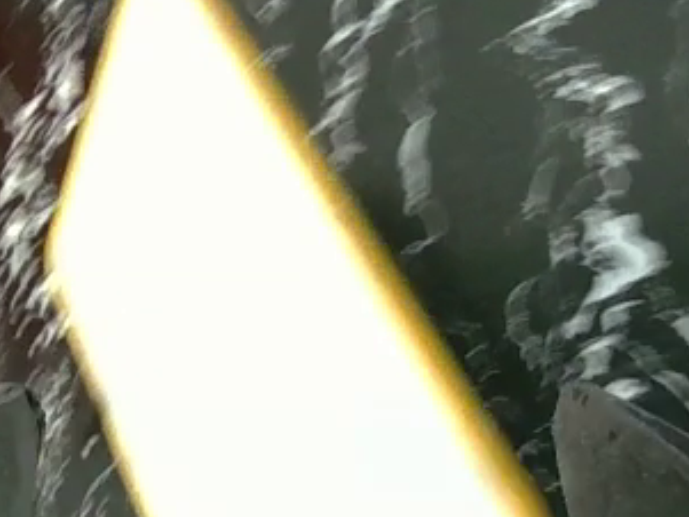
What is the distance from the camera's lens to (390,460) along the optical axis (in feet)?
0.88

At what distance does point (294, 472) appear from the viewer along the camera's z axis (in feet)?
1.03

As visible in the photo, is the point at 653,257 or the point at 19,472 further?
the point at 653,257

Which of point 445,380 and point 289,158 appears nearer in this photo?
point 445,380

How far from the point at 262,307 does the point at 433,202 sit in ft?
0.49

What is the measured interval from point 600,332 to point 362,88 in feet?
0.59

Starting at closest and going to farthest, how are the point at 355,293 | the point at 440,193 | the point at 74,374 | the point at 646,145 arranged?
the point at 355,293 < the point at 646,145 < the point at 440,193 < the point at 74,374

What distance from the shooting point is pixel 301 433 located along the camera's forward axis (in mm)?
308

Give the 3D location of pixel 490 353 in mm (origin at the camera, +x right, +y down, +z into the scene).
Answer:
(65, 43, 401)

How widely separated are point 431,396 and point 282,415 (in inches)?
3.19

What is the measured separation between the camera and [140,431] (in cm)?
41.0

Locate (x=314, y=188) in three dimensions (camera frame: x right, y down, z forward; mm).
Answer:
(-10, -22, 290)

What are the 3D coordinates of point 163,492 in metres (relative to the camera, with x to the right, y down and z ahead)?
(-0.082, 0.106, 0.397)

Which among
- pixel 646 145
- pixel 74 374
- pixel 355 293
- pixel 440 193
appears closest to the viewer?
pixel 355 293

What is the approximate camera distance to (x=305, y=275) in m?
0.30

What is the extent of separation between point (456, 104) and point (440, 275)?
3.52 inches

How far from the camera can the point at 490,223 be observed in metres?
0.42

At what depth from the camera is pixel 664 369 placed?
370mm

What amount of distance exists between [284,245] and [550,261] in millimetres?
154

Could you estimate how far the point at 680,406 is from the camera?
0.36m

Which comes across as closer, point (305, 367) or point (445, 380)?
point (445, 380)

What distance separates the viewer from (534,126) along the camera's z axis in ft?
1.41

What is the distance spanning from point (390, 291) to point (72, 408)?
0.916 feet
